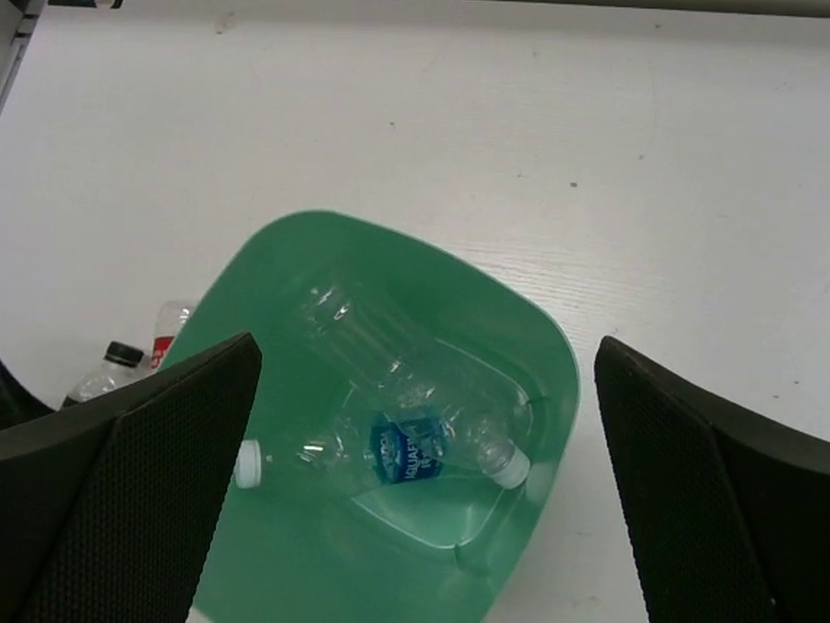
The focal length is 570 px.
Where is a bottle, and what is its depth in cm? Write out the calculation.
Location: (429, 387)
Edge pixels: (390, 414), (450, 348)
Apparent span = sqrt((450 - 390)**2 + (414 - 348)**2) = 89 px
Physical span ~ 6.5 cm
Depth = focal length * physical span / apparent span = 570 * 6.5 / 89 = 41.6 cm
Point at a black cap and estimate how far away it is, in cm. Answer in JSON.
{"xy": [120, 354], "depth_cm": 54.6}
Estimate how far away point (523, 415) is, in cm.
44.4
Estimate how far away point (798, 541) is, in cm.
6.2
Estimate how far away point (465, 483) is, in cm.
49.7
